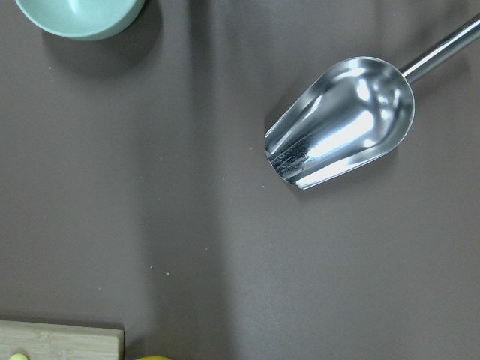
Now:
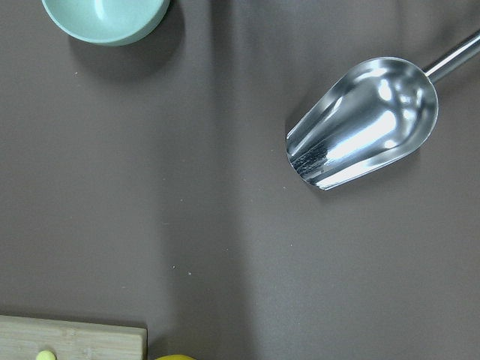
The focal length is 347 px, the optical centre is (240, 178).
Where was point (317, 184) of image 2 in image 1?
[296, 183]
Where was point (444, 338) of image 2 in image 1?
[420, 335]
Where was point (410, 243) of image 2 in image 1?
[387, 242]
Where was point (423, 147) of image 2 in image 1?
[400, 147]
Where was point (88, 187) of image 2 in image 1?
[63, 186]
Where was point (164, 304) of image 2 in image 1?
[141, 305]
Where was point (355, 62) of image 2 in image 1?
[334, 61]
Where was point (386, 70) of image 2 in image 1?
[364, 69]
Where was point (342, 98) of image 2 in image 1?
[321, 97]
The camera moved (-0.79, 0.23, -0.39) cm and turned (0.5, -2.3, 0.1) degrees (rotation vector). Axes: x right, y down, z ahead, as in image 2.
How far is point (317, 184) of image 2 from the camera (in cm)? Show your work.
Match in image 1: (296, 183)
Lens distortion: small
Without the rotation = (296, 183) rotated by (-0.5, 2.3, -0.1) degrees = (310, 186)
Parallax in x = 310 − 317 = -7 px, too small to triangulate
Depth ≈ 36.6 cm
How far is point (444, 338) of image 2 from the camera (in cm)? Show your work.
Match in image 1: (420, 335)
Lens distortion: small
Without the rotation = (420, 335) rotated by (-0.5, 2.3, -0.1) degrees = (439, 342)
Parallax in x = 439 − 444 = -5 px, too small to triangulate
Depth ≈ 36.5 cm
